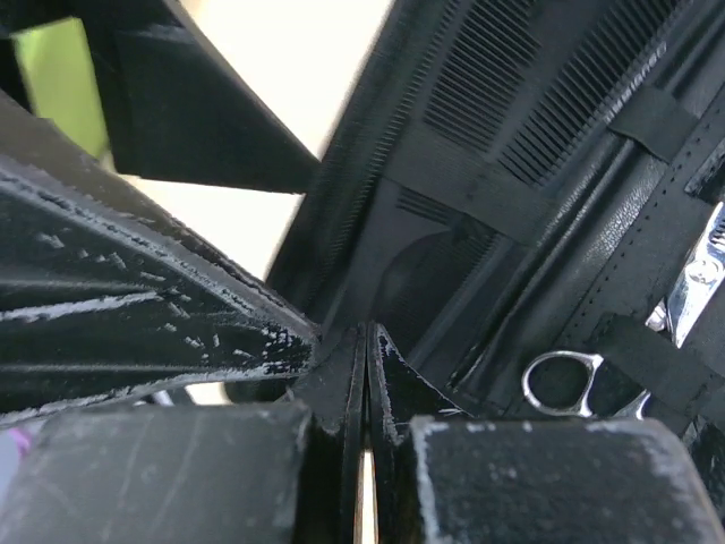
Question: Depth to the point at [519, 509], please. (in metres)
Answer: about 0.029m

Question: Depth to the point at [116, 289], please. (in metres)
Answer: about 0.079m

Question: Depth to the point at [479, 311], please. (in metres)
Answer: about 0.190m

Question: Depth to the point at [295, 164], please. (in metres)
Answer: about 0.167m

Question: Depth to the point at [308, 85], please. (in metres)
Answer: about 0.261m

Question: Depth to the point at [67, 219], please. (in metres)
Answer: about 0.069m

